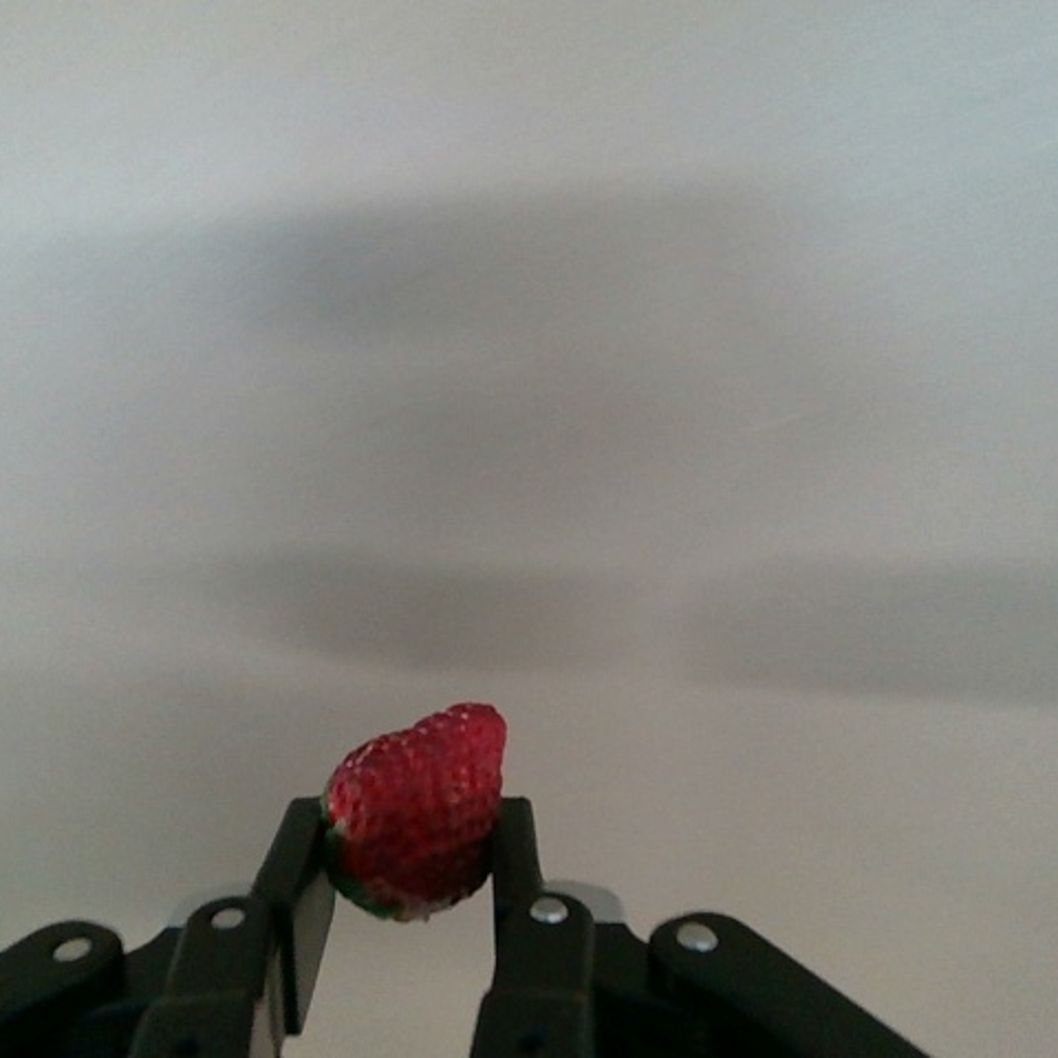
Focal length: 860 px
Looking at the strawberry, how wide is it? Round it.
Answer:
Looks like 3 cm.
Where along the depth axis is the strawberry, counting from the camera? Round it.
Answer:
About 14 cm.
